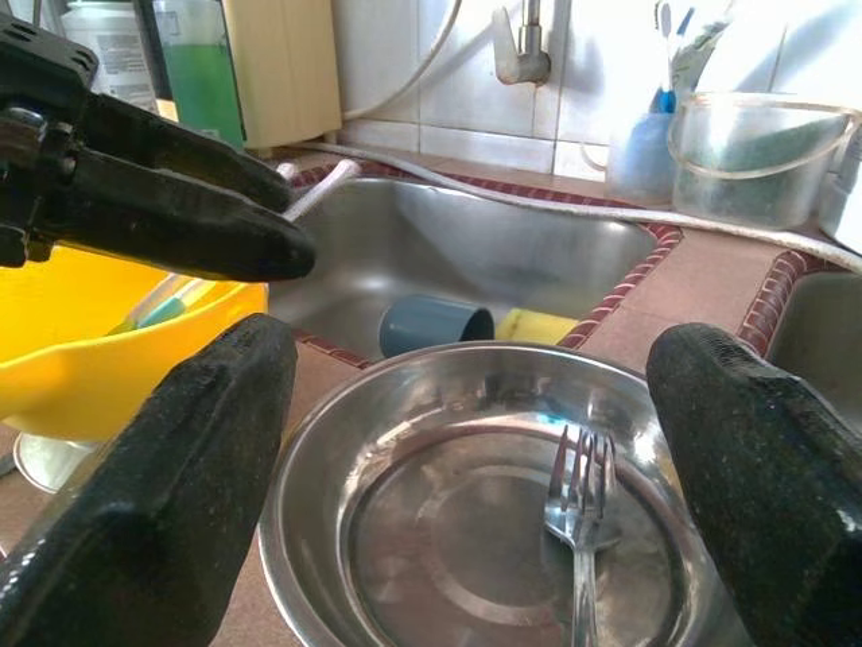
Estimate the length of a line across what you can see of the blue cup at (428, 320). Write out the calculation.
Actual size ≈ 10.3 cm
Edge pixels: (379, 330), (488, 310)
Apparent size = sqrt((488 - 379)^2 + (330 - 310)^2) = 111 px
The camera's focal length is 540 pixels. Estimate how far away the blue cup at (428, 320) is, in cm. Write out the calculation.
Depth = focal length * actual size / apparent size = 540 * 10.3 / 111 = 50.1 cm
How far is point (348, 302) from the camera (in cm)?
65.7
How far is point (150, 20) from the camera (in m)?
0.52
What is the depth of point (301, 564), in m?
0.14
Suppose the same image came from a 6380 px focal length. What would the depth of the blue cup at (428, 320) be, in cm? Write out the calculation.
Depth = focal length * actual size / apparent size = 6380 * 10.3 / 111 = 592.0 cm
